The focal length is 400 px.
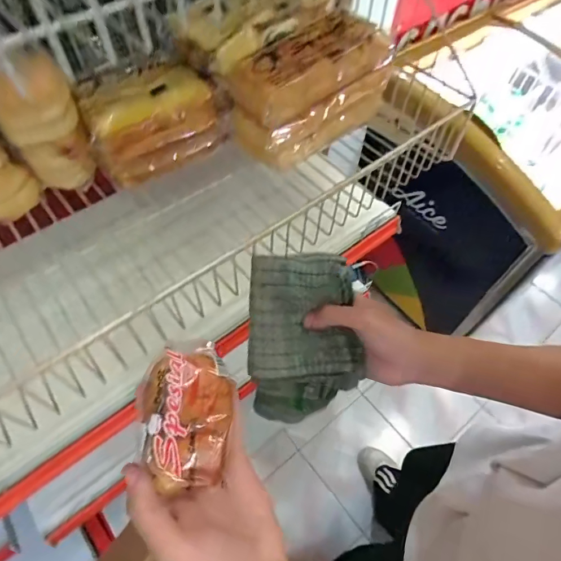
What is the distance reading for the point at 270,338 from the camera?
1.231 feet

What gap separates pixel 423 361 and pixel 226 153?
42.8cm

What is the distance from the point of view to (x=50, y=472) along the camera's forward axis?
0.555 m

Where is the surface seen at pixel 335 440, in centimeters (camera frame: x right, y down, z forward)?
(17.5, 50.7, 127.1)

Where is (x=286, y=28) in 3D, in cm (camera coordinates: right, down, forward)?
(0.9, -35.6, 56.7)

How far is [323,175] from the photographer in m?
0.603

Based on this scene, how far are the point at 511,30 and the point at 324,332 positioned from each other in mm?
1251

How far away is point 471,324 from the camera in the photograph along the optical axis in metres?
1.169

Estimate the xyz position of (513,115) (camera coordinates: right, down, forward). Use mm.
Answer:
(810, -572, 1395)

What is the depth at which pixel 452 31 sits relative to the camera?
108.3 centimetres

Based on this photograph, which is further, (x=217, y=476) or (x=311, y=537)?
(x=311, y=537)

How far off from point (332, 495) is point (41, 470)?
91.6 cm

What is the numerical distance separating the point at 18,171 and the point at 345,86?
1.500 ft

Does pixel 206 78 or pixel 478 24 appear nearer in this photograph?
pixel 206 78

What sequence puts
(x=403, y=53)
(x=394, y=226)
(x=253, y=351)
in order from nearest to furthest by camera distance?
(x=253, y=351) < (x=394, y=226) < (x=403, y=53)

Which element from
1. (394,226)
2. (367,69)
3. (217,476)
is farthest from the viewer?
(394,226)

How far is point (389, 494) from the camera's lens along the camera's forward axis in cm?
110.6

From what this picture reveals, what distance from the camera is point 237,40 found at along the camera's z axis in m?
0.557

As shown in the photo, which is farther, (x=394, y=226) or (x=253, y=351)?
(x=394, y=226)

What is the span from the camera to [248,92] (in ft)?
1.775

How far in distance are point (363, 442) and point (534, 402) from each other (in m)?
0.979

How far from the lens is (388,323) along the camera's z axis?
37.0 centimetres

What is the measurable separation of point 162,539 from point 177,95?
20.15 inches
